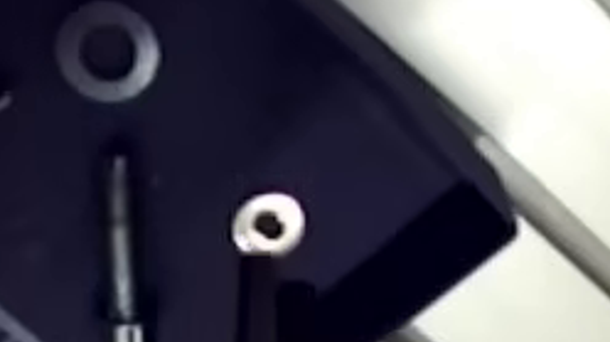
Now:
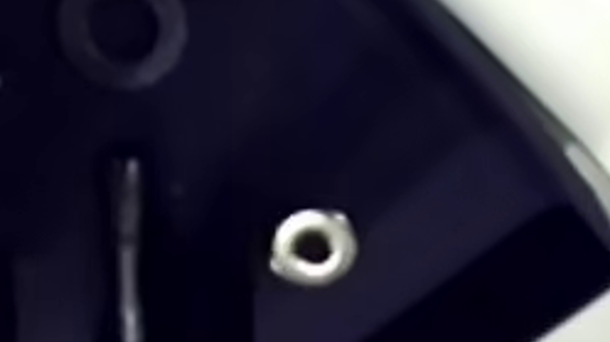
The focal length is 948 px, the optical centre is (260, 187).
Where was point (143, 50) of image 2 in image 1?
[125, 70]
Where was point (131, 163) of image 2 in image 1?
[118, 160]
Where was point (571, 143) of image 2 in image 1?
[480, 135]
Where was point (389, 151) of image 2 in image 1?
[325, 143]
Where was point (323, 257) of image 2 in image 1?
[278, 231]
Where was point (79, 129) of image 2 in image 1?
[77, 135]
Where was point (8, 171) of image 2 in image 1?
[20, 171]
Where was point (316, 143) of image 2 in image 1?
[266, 139]
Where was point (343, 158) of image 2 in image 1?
[288, 151]
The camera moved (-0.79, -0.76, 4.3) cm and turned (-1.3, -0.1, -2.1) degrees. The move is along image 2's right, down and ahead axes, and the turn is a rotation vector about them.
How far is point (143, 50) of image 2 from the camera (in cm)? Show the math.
Match in image 1: (125, 70)
Lens distortion: small
Corrected for the turn = (125, 70) rotated by (1.3, 0.1, 2.1) degrees = (131, 43)
Disparity in x = 131 - 143 = -12 px
Pixels from centre = 131 - 260 = -129 px
Depth = (focal length * move right - pixels from centre * move ahead) / disparity = (948 * (-0.79) - (-129) * 4.3) / (-12) = (-748.92 - (-554.7)) / (-12) = -194.22 / (-12) = 16.2 cm
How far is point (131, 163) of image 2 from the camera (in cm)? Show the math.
Match in image 1: (118, 160)
Lens distortion: small
Corrected for the turn = (118, 160) rotated by (1.3, 0.1, 2.1) degrees = (121, 133)
Disparity in y = 133 - 163 = -30 px
Pixels from centre = 133 - 187 = -54 px
Depth = (focal length * move down - pixels from centre * move ahead) / disparity = (948 * (-0.76) - (-54) * 4.3) / (-30) = (-720.48 - (-232.2)) / (-30) = -488.28 / (-30) = 16.3 cm
